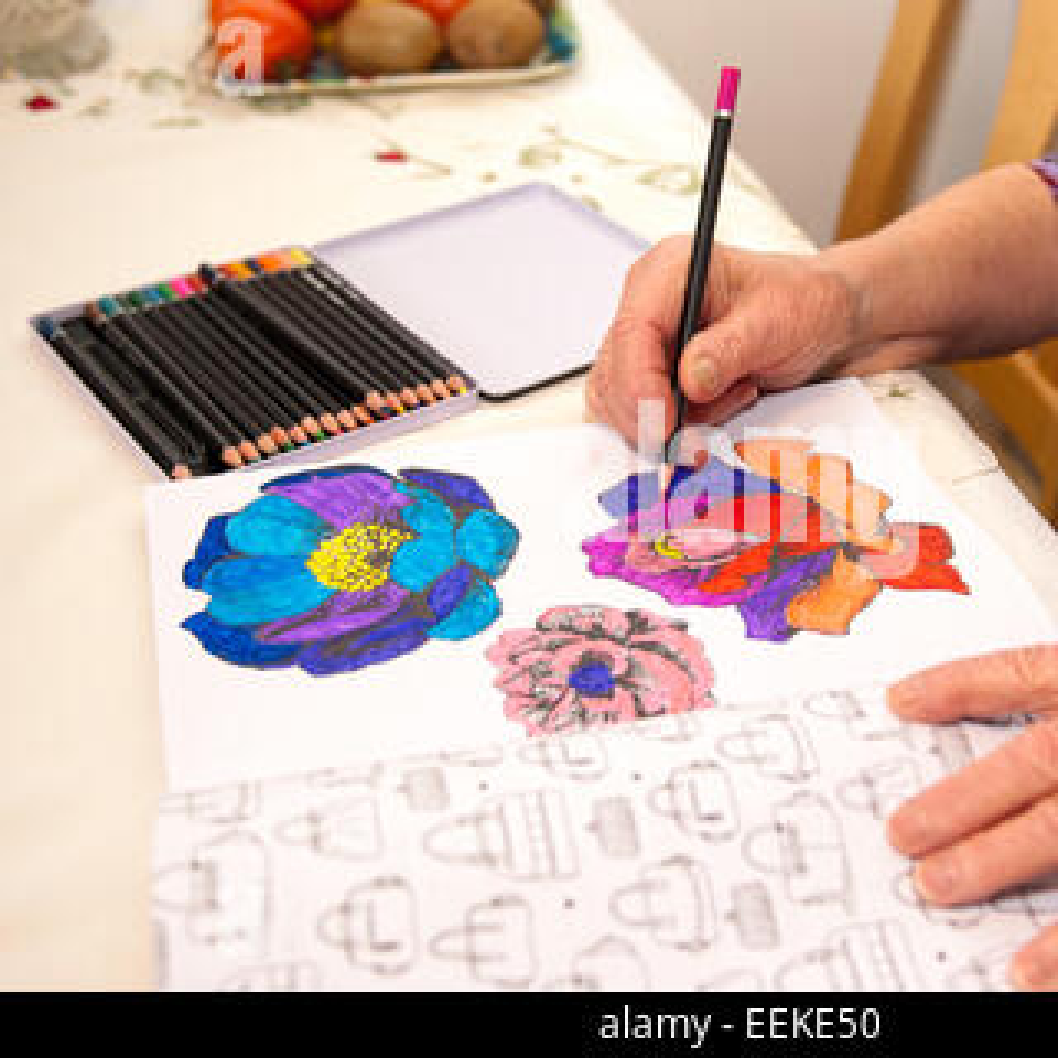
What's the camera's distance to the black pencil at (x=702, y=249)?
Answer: 55.1 cm
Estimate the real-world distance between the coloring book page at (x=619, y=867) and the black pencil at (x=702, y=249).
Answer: 20.9 cm
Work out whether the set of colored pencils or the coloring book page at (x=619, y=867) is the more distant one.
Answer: the set of colored pencils
